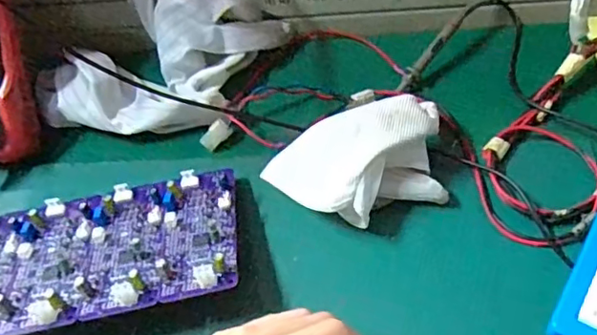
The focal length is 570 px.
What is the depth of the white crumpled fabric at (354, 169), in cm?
39.5
